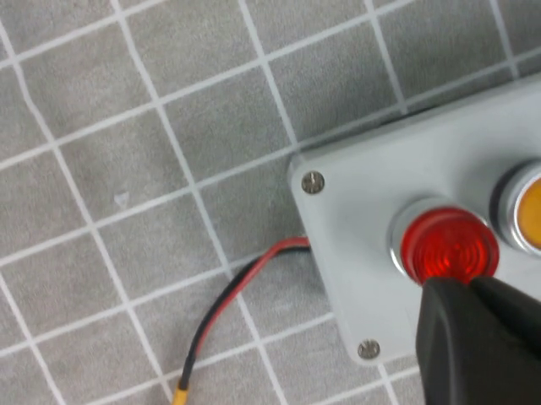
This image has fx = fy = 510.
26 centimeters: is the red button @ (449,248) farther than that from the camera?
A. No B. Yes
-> A
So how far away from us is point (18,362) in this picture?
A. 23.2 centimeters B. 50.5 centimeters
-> A
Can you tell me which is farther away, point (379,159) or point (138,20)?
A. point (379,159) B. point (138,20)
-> B
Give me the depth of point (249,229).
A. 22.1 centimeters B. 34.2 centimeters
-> A
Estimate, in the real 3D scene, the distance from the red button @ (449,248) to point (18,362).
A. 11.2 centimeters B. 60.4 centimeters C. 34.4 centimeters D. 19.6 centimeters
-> D
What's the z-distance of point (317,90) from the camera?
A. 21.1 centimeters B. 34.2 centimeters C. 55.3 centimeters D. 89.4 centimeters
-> A
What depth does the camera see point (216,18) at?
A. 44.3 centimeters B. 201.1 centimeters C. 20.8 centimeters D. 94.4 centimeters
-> C
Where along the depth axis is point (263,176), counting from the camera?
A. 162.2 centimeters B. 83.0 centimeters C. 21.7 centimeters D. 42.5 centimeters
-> C
